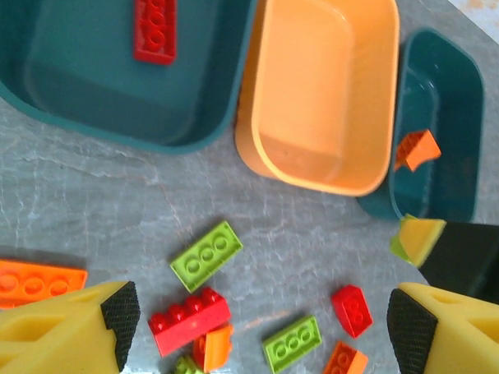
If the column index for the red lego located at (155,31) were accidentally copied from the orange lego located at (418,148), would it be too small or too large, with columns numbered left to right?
Too large.
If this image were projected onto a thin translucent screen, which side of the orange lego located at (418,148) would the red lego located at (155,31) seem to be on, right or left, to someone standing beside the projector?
Left.
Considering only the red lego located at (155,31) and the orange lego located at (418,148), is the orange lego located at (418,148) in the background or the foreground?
The background.
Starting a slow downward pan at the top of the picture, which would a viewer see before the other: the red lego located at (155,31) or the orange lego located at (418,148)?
The red lego.
